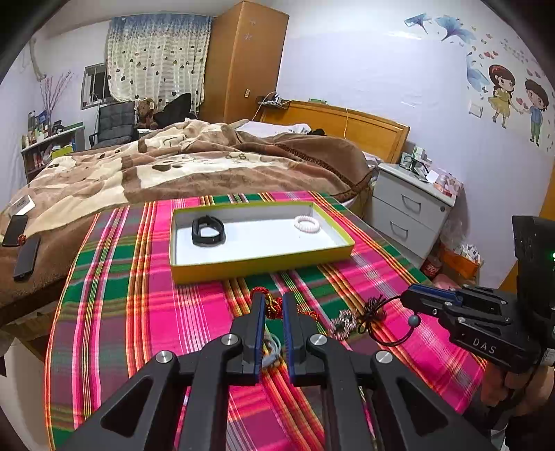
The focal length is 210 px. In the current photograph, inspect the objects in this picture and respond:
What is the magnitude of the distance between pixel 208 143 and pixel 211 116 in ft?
4.288

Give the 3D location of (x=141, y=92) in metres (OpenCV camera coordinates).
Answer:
(-1.530, -1.713, 1.621)

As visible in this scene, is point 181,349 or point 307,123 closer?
point 181,349

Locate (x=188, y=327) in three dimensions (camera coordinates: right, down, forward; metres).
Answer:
(-0.095, 0.093, 0.206)

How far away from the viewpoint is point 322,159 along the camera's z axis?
0.981 metres

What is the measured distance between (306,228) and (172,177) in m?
0.552

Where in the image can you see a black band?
(208,231)

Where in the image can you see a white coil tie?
(307, 224)

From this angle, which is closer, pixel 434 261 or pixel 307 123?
pixel 434 261

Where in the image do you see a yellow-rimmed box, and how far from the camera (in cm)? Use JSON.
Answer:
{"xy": [264, 267], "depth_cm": 28.7}

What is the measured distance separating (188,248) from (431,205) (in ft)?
3.090

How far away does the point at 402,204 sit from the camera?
2.798 feet

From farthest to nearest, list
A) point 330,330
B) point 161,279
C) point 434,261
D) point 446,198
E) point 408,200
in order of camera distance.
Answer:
point 434,261 → point 408,200 → point 446,198 → point 161,279 → point 330,330

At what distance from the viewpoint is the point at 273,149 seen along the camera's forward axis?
3.544 feet

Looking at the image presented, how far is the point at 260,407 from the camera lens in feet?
0.489

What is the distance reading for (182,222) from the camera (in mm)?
355

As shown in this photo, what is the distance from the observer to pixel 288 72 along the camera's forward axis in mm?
1644

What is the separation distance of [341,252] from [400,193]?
2.416 feet

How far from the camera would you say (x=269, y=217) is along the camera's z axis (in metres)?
0.421

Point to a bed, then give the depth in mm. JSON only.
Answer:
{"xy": [194, 167], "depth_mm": 766}

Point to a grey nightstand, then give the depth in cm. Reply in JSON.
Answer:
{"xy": [409, 212], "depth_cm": 83.3}

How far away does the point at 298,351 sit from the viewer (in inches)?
2.72

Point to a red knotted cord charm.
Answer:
(271, 307)
